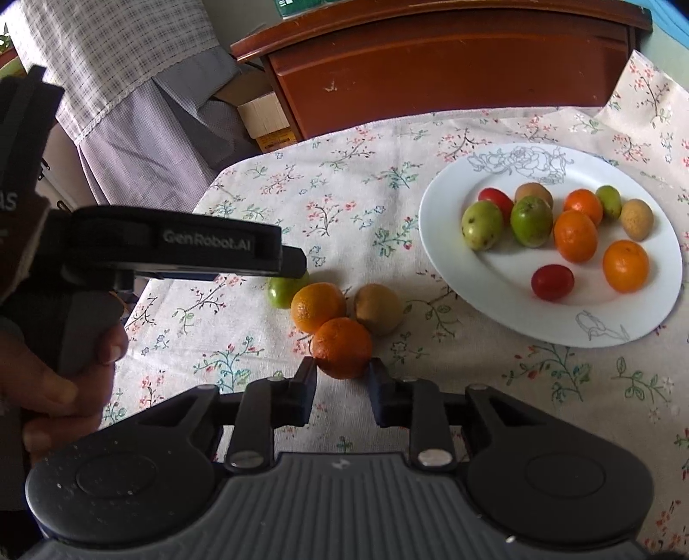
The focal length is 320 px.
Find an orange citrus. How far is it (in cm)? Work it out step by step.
Pixel: (340, 346)
Opposite edges: (329, 375), (354, 320)
Size in the image = sqrt((354 - 329)^2 + (375 - 320)^2) = 60 px
Real size ≈ 2.7 cm
Distance from the camera = focal length * real size / size in the image = 320 * 2.7 / 60 = 14.4 cm
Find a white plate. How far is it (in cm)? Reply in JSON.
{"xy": [594, 318], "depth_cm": 13.2}
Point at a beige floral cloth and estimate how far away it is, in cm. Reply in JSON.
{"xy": [343, 195], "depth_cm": 28.8}
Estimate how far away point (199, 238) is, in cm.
10.3
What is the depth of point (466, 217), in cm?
18.6
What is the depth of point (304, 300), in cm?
18.1
